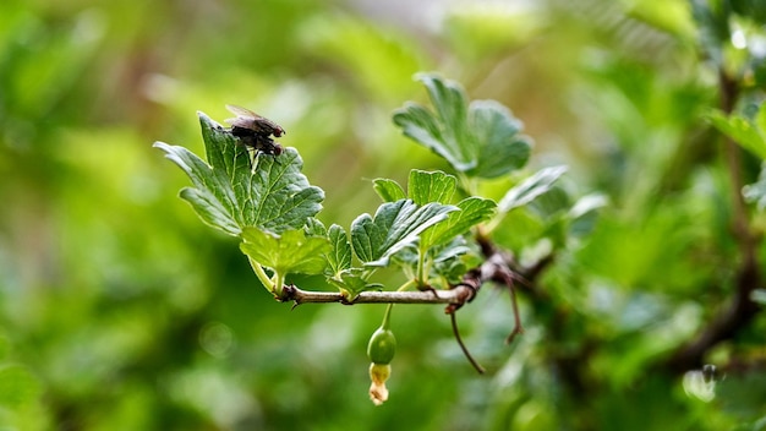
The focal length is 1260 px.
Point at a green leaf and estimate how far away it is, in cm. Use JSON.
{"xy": [245, 185], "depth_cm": 13.3}
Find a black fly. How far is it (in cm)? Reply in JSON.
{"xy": [255, 131], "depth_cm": 13.6}
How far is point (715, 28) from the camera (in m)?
0.175
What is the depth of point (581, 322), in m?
0.190
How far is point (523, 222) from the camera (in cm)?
17.2
